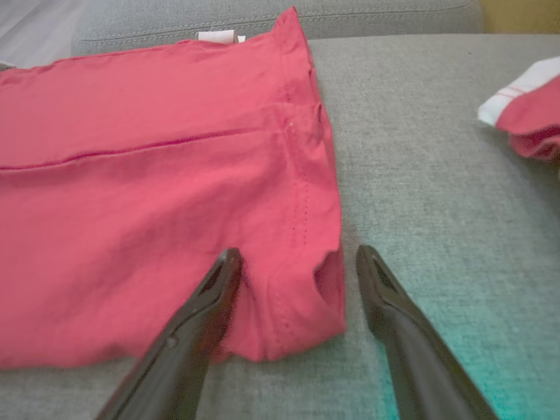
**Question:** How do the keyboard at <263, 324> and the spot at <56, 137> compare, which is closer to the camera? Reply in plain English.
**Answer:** No keyboard in view, so I can't say.

**Question:** Locate any garment and estimate the distance from the camera (cm).
**Answer:** <124, 205>, 11.4 centimetres

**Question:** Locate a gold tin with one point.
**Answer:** I don't see any gold tin in this image.

